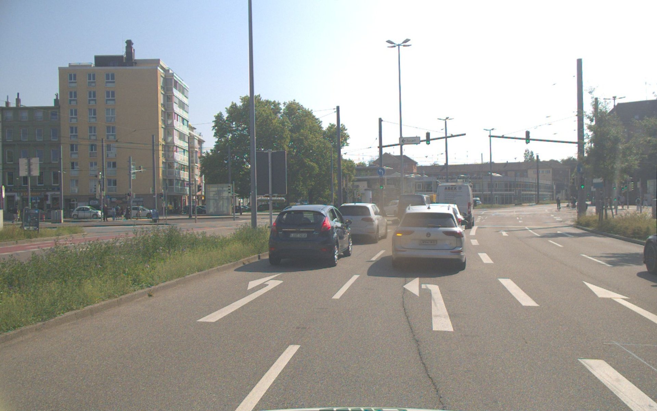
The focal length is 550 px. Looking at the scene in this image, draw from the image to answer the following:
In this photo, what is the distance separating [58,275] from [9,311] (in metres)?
1.90

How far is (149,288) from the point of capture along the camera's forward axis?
9.20m

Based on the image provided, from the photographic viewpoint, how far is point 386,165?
1583 inches

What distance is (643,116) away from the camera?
19655 mm

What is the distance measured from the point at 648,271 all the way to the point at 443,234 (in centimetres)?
496

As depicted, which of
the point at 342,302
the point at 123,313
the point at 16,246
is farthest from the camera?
the point at 16,246

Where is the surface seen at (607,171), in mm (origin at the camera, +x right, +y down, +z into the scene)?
(14222, -1508, 28723)

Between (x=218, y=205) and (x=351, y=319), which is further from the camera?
(x=218, y=205)

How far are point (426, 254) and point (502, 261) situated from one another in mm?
3435

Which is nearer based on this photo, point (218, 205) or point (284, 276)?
point (284, 276)

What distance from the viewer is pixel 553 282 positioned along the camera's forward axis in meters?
10.9

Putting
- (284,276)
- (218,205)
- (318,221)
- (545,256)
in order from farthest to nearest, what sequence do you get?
(218,205) → (545,256) → (318,221) → (284,276)

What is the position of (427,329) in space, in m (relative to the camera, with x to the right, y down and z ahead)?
(1.14, 1.49, 6.76)

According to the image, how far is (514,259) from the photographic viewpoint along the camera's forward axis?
1521 centimetres

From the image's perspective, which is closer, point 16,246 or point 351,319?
point 351,319

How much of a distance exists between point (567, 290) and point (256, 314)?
5651mm

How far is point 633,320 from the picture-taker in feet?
24.3

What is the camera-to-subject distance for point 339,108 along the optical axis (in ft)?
114

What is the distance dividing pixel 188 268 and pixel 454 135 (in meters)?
31.6

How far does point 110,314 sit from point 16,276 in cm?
155

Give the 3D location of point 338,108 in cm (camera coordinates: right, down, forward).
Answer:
(29, -561, 3465)

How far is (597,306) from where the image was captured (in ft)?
27.6

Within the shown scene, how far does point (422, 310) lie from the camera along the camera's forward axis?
7.97 metres
